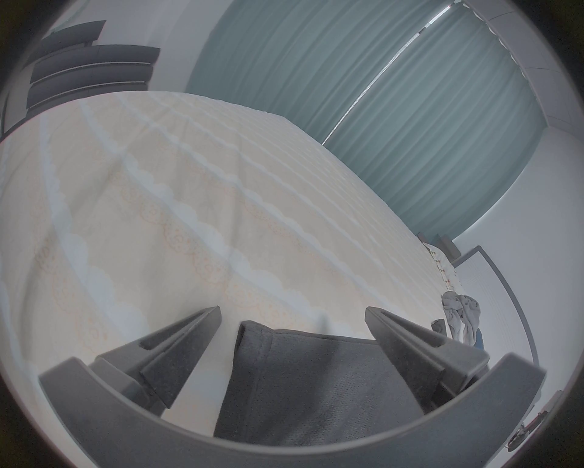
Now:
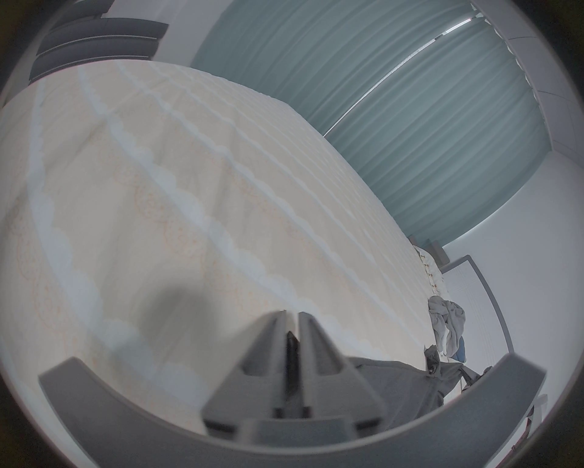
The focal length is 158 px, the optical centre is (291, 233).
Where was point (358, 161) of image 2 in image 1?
[359, 165]
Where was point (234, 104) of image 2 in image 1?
[235, 126]
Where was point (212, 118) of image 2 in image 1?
[217, 146]
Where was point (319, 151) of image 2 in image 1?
[320, 162]
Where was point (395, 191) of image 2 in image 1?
[399, 190]
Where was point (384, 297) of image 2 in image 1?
[393, 299]
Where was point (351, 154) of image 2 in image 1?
[351, 159]
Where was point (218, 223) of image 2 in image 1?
[237, 249]
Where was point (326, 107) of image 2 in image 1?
[322, 115]
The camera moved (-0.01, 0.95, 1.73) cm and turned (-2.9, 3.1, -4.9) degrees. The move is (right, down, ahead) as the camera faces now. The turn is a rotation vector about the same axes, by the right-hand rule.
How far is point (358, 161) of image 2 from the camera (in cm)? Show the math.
Same point in image 1: (359, 165)
Lens distortion: too large to triangulate
Depth by eye ≈ 121.2 cm
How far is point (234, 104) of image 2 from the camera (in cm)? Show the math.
Same point in image 1: (235, 126)
Lens distortion: too large to triangulate
Depth by eye ≈ 25.6 cm
